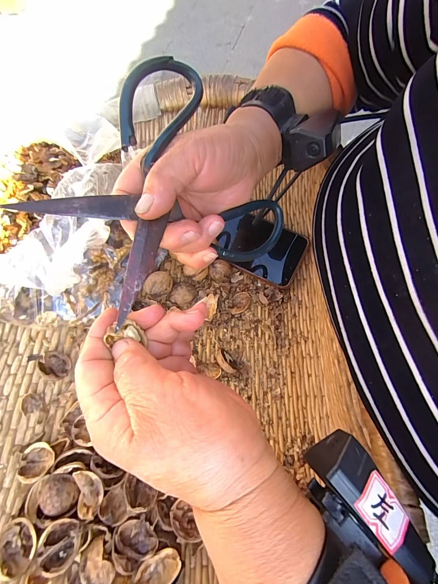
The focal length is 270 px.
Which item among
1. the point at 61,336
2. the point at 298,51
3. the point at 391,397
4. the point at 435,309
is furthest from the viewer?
the point at 61,336

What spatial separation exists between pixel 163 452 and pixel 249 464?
0.039m

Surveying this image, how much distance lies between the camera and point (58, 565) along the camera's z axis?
22.3 cm

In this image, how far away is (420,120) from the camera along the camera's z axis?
6.10 inches

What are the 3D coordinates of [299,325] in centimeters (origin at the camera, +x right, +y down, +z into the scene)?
(10.1, 4.1, 34.6)

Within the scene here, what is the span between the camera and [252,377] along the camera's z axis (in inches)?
12.71

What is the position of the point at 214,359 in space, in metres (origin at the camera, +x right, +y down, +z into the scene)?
(-0.006, 0.080, 0.329)

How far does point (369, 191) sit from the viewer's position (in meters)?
0.182

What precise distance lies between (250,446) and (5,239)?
33.3cm

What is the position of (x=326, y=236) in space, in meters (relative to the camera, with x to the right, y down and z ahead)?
(0.084, -0.044, 0.213)

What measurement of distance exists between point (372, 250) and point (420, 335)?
58 millimetres

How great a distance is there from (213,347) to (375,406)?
187 millimetres

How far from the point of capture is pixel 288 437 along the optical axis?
301 millimetres

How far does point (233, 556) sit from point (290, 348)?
0.236 metres

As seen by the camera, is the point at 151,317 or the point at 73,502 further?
the point at 73,502

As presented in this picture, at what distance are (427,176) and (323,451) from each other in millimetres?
174

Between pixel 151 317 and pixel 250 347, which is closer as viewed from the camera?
pixel 151 317

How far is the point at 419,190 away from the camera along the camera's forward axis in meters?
0.163

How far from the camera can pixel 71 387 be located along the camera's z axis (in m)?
0.298

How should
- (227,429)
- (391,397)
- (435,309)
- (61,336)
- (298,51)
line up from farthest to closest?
1. (61,336)
2. (298,51)
3. (391,397)
4. (435,309)
5. (227,429)

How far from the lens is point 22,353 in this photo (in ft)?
0.999

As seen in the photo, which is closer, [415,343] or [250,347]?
[415,343]

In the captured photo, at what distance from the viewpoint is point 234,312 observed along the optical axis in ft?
1.147
